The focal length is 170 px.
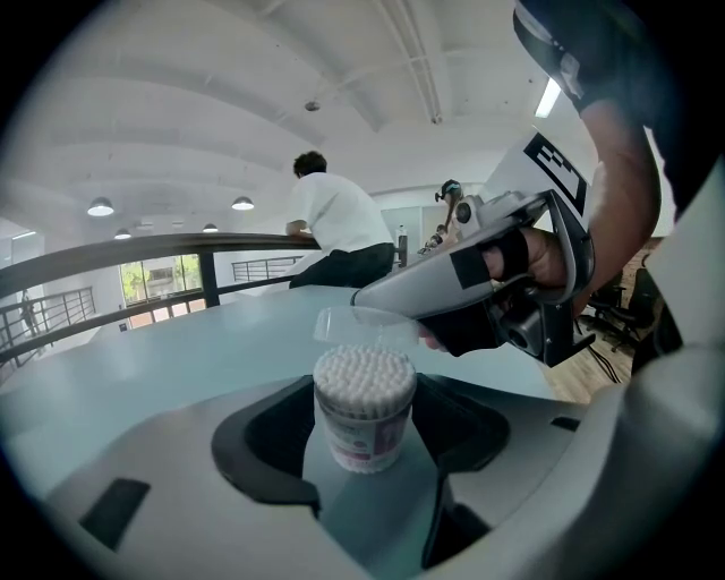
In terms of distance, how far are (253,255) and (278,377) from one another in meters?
6.18

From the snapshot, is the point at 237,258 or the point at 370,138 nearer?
the point at 370,138

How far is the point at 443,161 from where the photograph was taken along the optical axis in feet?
7.85

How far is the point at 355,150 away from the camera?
2969 millimetres

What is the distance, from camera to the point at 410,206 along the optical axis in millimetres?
4077

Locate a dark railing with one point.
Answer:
[113, 255]

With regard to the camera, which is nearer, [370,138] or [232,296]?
[370,138]

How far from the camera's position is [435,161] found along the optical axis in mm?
2447

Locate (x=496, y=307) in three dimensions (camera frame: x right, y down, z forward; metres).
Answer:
(0.105, 0.014, 0.114)

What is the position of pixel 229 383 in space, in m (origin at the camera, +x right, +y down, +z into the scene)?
(-0.168, 0.118, 0.168)

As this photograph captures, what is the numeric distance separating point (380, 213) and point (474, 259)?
3.229ft

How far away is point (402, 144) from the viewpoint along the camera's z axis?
2.58 m

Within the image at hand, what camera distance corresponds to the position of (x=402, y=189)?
112.33 inches

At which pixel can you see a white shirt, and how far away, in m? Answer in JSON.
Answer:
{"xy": [329, 221], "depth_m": 0.885}

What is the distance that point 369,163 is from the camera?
2930mm

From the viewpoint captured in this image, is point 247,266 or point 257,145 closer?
point 257,145

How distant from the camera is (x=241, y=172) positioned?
342.7 cm

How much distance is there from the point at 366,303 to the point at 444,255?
1.97 inches

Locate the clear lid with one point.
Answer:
(356, 329)

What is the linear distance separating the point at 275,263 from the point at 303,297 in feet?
16.34
